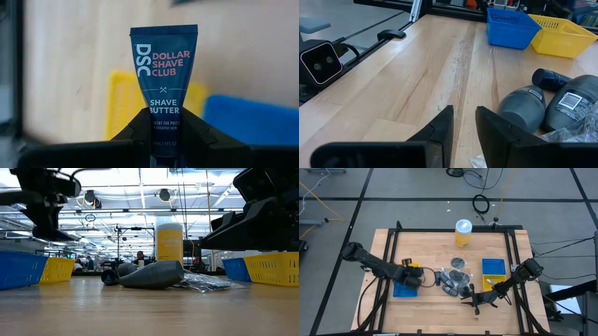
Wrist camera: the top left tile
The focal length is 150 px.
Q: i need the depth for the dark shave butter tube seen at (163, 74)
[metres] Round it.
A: It's roughly 0.08 m from the lens.
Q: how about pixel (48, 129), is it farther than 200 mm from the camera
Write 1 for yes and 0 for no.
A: 1
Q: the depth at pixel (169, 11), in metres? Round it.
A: It's roughly 0.20 m from the lens.
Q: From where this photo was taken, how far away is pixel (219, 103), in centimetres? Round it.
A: The camera is 19 cm from pixel (219, 103).
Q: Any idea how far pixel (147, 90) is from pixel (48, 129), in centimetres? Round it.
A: Somewhere around 35 cm.
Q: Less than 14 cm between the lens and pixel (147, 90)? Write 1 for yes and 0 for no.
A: 1
